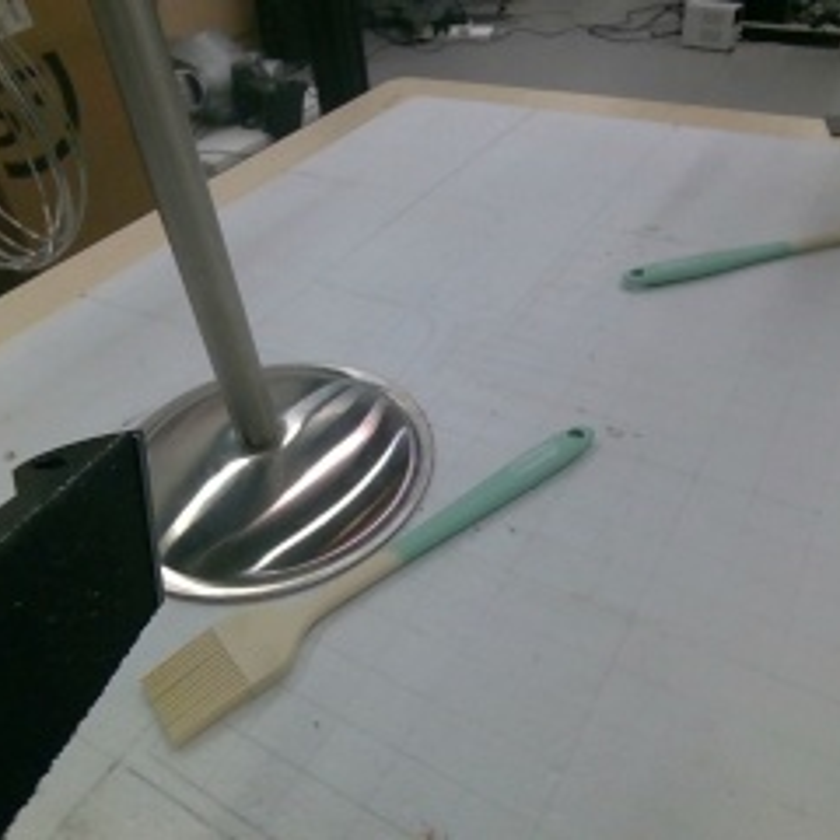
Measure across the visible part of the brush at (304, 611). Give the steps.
Real size ≈ 19.6 cm
Edge pixels: (158, 712), (574, 427)
Size in the image = √((574 − 158)² + (712 − 427)²) = 504 px
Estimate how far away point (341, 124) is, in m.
0.733
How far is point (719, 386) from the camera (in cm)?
36.0
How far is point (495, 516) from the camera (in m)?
0.307
